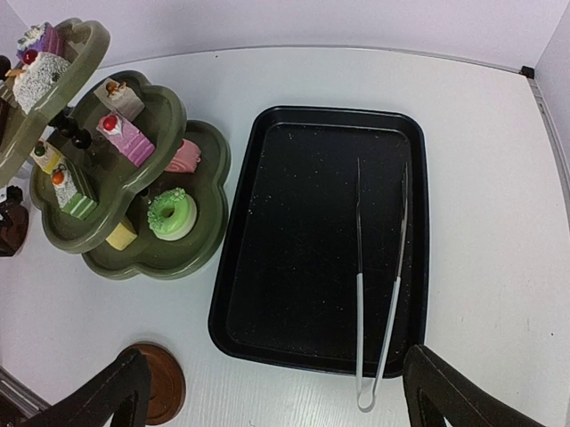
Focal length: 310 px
Q1. Horizontally in the frame, is the olive-green three-tier stand seen at 126,187 to the right or left of the hand?
A) right
B) left
A1. B

Q2. Which side of the frame should the pink cake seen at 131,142 be slid toward to align with the gripper?
A) right
B) left
A2. A

Q3. Express, in the camera's frame, the shift needed to bring the green doughnut seen at 173,213 to the location of the olive-green three-tier stand seen at 126,187: left/right, up/down, forward/back.
A) left: 1 mm, down: 24 mm and back: 134 mm
B) left: 1 mm, up: 24 mm and back: 134 mm
A3. B

Q4. Looking at this image, would you say the black tray seen at 283,309 sits within 100 mm of the gripper's fingertips in a direct line?
A) Yes
B) No
A4. B

Q5. Is the top tier farther than 200 mm from the gripper's fingertips by straight-line distance?
A) Yes
B) No
A5. A

